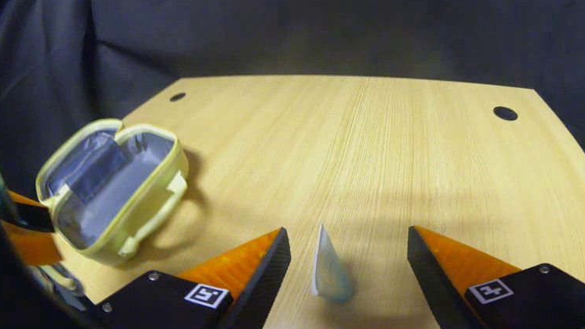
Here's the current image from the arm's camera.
The spot at (x=217, y=114) lies at roughly 54 cm from the camera.
Of the spot at (x=509, y=104) and the spot at (x=424, y=258), the one nearer the lens is the spot at (x=424, y=258).
By my estimate, the spot at (x=472, y=6) is 29 cm from the camera.
